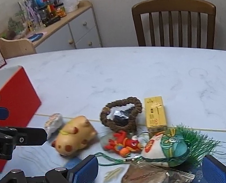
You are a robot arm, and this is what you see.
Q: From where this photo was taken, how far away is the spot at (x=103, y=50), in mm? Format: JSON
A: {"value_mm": 632}
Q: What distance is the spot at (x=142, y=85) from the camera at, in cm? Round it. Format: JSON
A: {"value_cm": 44}
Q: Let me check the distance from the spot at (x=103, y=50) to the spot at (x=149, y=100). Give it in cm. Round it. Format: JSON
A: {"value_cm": 34}
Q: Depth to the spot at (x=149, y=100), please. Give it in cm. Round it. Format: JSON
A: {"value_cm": 34}
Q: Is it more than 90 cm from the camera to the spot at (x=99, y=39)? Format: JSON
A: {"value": true}
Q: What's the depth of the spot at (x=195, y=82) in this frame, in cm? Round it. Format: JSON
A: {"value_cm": 40}
